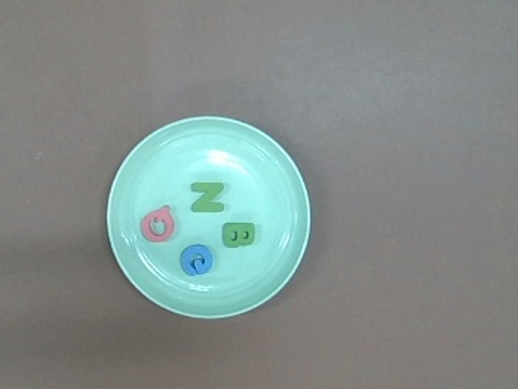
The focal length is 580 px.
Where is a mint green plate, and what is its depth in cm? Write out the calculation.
Position in the image: (210, 204)
Edge pixels: (137, 145), (280, 288)
Size in pixels = sqrt((280 - 137)**2 + (288 - 145)**2) = 202 px
True size ~ 19.8 cm
Distance = focal length * true size / size in pixels = 580 * 19.8 / 202 = 56.9 cm
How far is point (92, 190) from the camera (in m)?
0.584
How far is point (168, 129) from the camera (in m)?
0.550
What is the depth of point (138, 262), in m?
0.579
